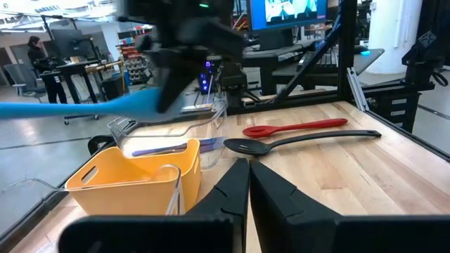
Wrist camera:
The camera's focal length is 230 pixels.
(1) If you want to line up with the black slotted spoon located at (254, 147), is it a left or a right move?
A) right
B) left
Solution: A) right
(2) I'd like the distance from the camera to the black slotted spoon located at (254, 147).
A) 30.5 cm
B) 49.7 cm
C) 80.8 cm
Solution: B) 49.7 cm
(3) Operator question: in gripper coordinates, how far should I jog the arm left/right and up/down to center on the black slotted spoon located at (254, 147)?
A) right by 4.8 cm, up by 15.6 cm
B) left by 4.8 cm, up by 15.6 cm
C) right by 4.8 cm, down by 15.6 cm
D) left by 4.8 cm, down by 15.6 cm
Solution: C) right by 4.8 cm, down by 15.6 cm
